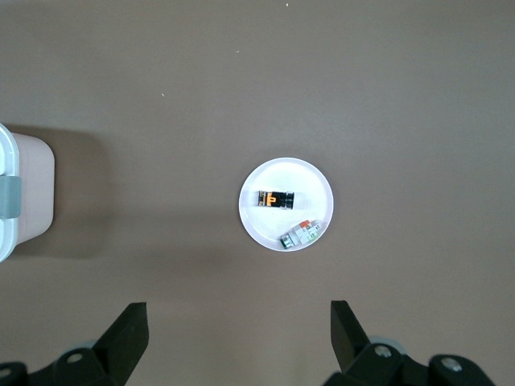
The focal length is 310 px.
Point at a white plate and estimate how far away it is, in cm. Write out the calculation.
Position in the image: (282, 174)
Endpoints: (239, 204), (332, 204)
Size in pixels = 332 - 239 = 93 px
True size: about 18.3 cm
Distance = focal length * true size / size in pixels = 310 * 18.3 / 93 = 61.0 cm
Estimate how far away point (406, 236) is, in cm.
63.0
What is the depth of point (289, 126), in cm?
61.0
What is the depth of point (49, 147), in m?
0.613
